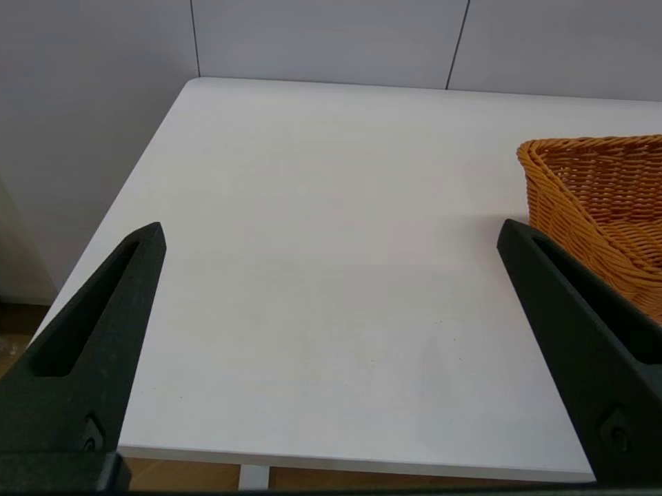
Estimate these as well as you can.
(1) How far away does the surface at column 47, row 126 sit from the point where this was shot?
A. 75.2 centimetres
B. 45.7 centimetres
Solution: A
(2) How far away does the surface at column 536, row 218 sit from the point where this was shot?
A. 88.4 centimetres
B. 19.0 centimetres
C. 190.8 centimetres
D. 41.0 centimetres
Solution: D
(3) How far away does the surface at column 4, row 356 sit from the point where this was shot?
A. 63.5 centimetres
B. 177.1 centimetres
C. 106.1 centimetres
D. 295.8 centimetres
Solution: C
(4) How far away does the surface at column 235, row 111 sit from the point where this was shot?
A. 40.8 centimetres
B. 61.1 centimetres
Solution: B
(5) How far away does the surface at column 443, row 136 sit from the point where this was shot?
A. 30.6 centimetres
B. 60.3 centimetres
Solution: B
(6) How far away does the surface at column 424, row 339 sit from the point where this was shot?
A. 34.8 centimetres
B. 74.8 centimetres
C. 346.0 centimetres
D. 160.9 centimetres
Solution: A
